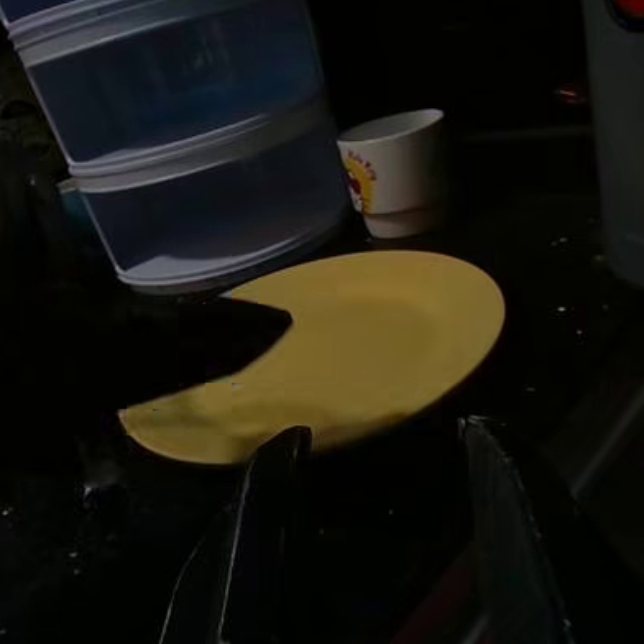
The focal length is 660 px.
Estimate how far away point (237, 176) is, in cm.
53.7
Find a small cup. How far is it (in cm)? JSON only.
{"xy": [393, 155], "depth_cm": 48.4}
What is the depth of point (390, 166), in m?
0.489
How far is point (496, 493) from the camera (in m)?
0.091
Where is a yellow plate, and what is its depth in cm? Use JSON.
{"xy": [393, 327], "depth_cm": 36.7}
